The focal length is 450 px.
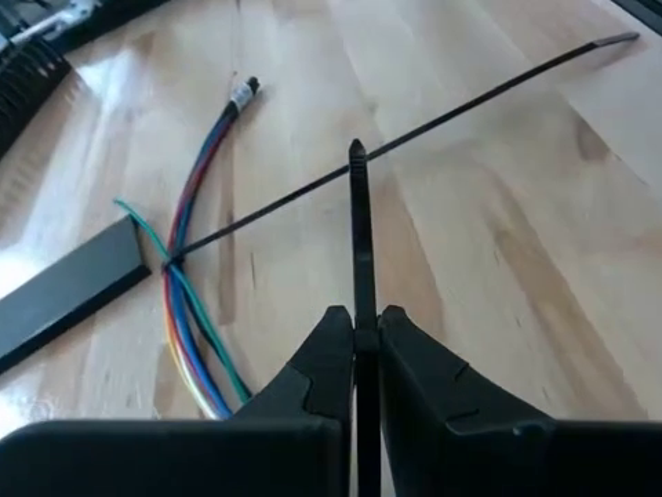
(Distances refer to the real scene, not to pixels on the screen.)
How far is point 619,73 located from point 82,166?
37.0 cm

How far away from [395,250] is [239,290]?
7.9cm

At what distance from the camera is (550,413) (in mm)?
145

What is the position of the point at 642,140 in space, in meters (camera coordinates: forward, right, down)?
(0.193, 0.132, -0.046)

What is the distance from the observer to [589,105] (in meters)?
0.213

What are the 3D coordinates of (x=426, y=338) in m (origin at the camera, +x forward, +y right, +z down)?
(0.086, 0.018, 0.017)

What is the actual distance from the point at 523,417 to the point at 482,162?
177mm

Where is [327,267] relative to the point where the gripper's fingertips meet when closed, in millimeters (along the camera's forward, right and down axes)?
(101, -9, -11)

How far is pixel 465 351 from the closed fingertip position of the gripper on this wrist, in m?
0.073

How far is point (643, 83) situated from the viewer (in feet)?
0.689

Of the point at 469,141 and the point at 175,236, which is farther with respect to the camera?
the point at 175,236

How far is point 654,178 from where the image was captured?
180 millimetres

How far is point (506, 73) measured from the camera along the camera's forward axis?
0.807 ft

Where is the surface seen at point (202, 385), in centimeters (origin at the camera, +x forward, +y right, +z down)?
(19.5, -5.7, 6.1)

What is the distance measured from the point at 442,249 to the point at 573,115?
9.3 cm

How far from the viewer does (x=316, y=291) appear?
20.4cm

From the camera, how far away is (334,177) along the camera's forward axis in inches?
9.61

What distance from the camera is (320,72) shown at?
312 millimetres

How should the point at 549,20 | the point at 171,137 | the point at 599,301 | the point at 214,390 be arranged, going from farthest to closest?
the point at 171,137 > the point at 549,20 > the point at 214,390 > the point at 599,301

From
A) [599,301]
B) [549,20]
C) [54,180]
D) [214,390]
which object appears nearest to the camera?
[599,301]

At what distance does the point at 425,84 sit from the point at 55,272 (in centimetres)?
25.1

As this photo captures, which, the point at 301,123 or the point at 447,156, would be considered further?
the point at 301,123

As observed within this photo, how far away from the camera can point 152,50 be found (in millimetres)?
453

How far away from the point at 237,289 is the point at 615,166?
0.177 metres

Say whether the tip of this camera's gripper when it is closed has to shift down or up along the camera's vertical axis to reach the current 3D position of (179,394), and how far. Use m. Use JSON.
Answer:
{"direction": "down", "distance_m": 0.045}

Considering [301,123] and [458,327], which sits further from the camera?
[301,123]

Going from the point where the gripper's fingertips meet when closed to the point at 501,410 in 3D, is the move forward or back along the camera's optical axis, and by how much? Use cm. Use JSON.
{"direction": "back", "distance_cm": 5.0}
